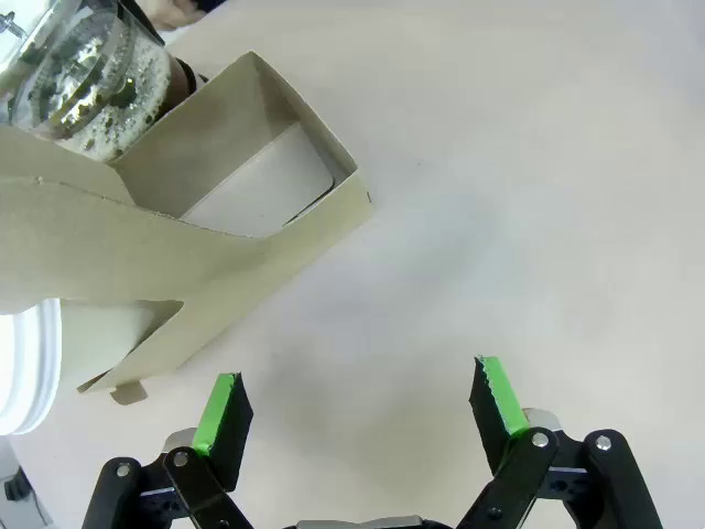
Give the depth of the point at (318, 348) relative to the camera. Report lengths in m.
~0.24 m
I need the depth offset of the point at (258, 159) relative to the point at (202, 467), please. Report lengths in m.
~0.17 m
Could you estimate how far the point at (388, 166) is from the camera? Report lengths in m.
~0.25 m
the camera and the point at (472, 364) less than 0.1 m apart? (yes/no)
no
